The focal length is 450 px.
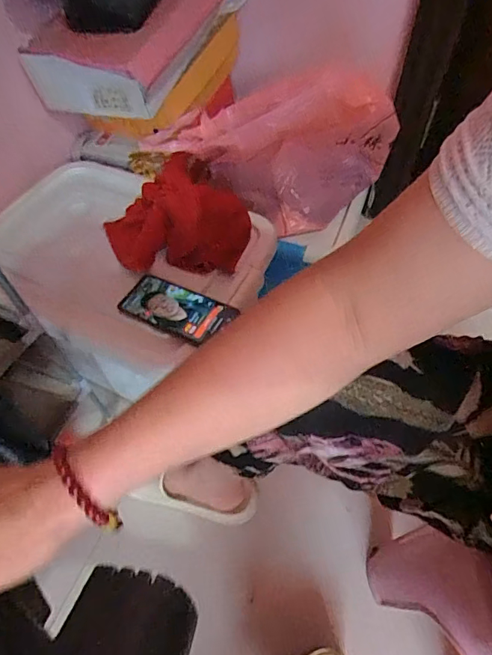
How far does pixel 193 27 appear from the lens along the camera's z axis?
830mm

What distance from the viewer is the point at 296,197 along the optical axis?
2.687 feet

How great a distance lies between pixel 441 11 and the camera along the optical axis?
0.717 metres

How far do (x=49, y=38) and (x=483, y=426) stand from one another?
0.866m

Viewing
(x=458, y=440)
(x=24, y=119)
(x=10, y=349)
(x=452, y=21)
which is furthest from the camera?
(x=24, y=119)

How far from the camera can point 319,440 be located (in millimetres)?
370

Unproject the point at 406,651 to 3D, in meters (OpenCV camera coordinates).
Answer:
(0.223, 0.449, 0.618)

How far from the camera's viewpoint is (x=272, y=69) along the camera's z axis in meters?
0.935

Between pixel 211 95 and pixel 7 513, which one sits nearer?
pixel 7 513

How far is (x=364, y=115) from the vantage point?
0.757 m

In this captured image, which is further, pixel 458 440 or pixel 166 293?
pixel 166 293

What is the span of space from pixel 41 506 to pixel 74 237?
1.867 feet

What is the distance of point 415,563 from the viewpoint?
1.943 ft

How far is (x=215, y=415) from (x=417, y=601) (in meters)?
0.440

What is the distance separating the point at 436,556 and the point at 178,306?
18.69 inches

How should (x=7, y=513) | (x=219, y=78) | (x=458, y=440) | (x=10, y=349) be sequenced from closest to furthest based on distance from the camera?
(x=7, y=513) < (x=458, y=440) < (x=10, y=349) < (x=219, y=78)

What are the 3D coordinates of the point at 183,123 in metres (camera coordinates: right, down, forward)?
(-0.118, -0.389, 0.850)

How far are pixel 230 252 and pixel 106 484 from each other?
0.508 m

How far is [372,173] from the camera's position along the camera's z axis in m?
0.850

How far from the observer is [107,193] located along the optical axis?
0.834 metres

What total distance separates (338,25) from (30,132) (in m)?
0.654

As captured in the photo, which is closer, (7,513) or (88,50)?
(7,513)

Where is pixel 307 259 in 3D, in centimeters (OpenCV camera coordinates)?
(11.4, -12.7, 83.6)
